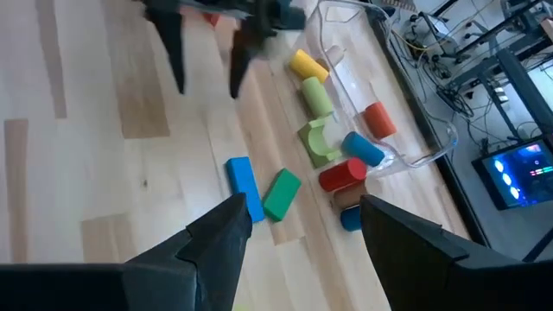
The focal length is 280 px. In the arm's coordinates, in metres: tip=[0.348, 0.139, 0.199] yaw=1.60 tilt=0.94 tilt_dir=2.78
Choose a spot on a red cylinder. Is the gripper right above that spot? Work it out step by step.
Red cylinder: at (340, 176)
Going straight down, the gripper lands at: (193, 261)
Offset right in the image ≈ 0.161 m
Offset up in the image ≈ 0.109 m
Image right, in the arm's axes = (cos(yaw), sin(yaw)) = (cos(1.60), sin(1.60)) = (-0.029, 1.000)
Image up, in the arm's axes = (-sin(yaw), cos(yaw)) = (-1.000, -0.029)
Move = offset right × image right + offset up × image up = 0.161 × (-0.029, 1.000) + 0.109 × (-1.000, -0.029) = (-0.114, 0.158) m
Target = tip + move = (0.348, 0.139) + (-0.114, 0.158) = (0.234, 0.297) m
Distance to move = √((-0.114)² + 0.158²) = 0.195 m
Lined up (within 0.02 m)? 0.195 ≥ 0.02, so no
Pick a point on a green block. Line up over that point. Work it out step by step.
Green block: at (279, 198)
Going straight down, the gripper lands at: (193, 261)
Offset right in the image ≈ 0.086 m
Offset up in the image ≈ 0.075 m
Image right, in the arm's axes = (cos(yaw), sin(yaw)) = (cos(1.60), sin(1.60)) = (-0.029, 1.000)
Image up, in the arm's axes = (-sin(yaw), cos(yaw)) = (-1.000, -0.029)
Move = offset right × image right + offset up × image up = 0.086 × (-0.029, 1.000) + 0.075 × (-1.000, -0.029) = (-0.077, 0.084) m
Target = tip + move = (0.348, 0.139) + (-0.077, 0.084) = (0.271, 0.223) m
Distance to move = √((-0.077)² + 0.084²) = 0.114 m
Already lined up (within 0.02 m)? 0.114 ≥ 0.02, so no
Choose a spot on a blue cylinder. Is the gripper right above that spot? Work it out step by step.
Blue cylinder: at (358, 147)
Going straight down, the gripper lands at: (193, 261)
Offset right in the image ≈ 0.210 m
Offset up in the image ≈ 0.170 m
Image right, in the arm's axes = (cos(yaw), sin(yaw)) = (cos(1.60), sin(1.60)) = (-0.029, 1.000)
Image up, in the arm's axes = (-sin(yaw), cos(yaw)) = (-1.000, -0.029)
Move = offset right × image right + offset up × image up = 0.210 × (-0.029, 1.000) + 0.170 × (-1.000, -0.029) = (-0.176, 0.205) m
Target = tip + move = (0.348, 0.139) + (-0.176, 0.205) = (0.172, 0.344) m
Distance to move = √((-0.176)² + 0.205²) = 0.270 m
Lined up (within 0.02 m)? 0.270 ≥ 0.02, so no
